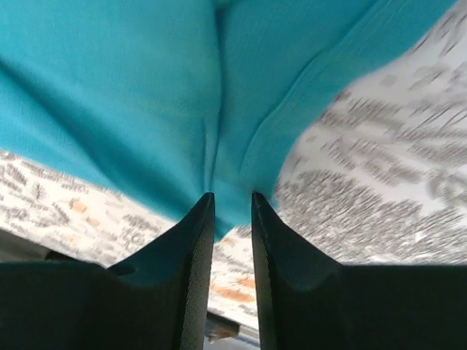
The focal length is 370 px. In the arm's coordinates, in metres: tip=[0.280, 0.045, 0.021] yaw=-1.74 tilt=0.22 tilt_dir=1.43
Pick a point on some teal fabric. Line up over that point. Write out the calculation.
Teal fabric: pixel (154, 60)
Where the gripper would land: (237, 180)
Offset right in the image ≈ -0.026 m
Offset up in the image ≈ 0.057 m
Image right, in the arm's axes = (cos(yaw), sin(yaw)) = (cos(-1.74), sin(-1.74)) = (-0.168, -0.986)
Image up, in the arm's axes = (-sin(yaw), cos(yaw)) = (0.986, -0.168)
Move = offset right × image right + offset up × image up = -0.026 × (-0.168, -0.986) + 0.057 × (0.986, -0.168) = (0.061, 0.016) m
New position = tip + move = (0.280, 0.045) + (0.061, 0.016) = (0.341, 0.061) m
Length of the move = √(0.061² + 0.016²) = 0.063 m
Lined up before moving (within 0.02 m)? 0.063 ≥ 0.02, so no
